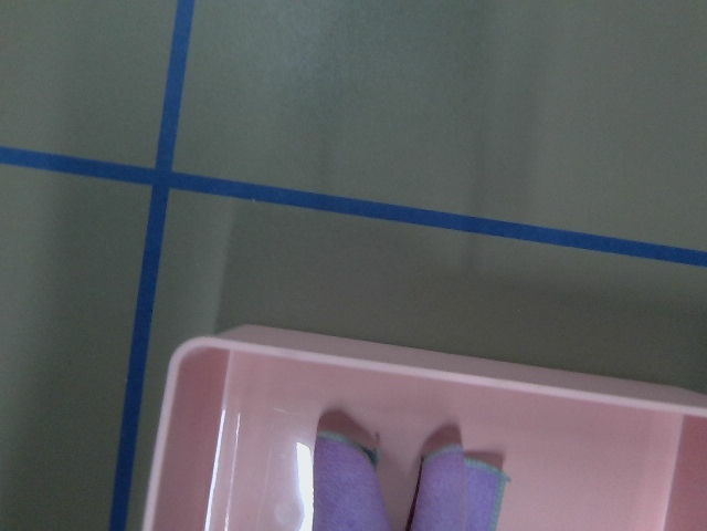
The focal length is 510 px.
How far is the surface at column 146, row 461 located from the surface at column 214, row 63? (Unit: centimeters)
Approx. 24.7 centimeters.
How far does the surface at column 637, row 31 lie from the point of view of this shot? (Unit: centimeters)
Approx. 32.5 centimeters.
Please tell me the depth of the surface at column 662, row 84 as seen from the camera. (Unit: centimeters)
Approx. 32.8 centimeters.
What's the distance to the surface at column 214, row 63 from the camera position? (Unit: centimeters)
Approx. 31.0 centimeters.
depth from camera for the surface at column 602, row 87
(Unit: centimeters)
Approx. 32.5 centimeters.
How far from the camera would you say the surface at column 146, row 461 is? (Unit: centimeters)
Approx. 31.5 centimeters.
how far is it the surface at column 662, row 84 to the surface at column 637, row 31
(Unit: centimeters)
Approx. 3.7 centimeters.
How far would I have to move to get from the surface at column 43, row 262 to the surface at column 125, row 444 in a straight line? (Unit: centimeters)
Approx. 12.1 centimeters.
